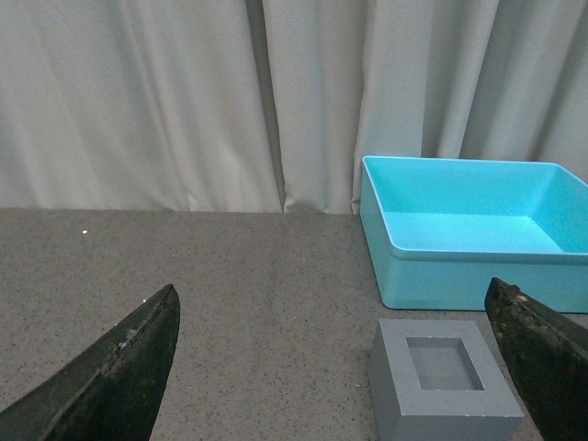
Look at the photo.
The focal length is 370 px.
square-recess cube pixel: (445, 378)
